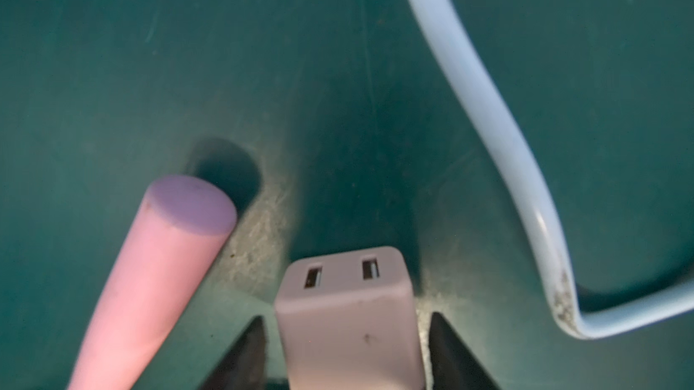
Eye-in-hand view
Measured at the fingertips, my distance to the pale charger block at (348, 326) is 0.02m.
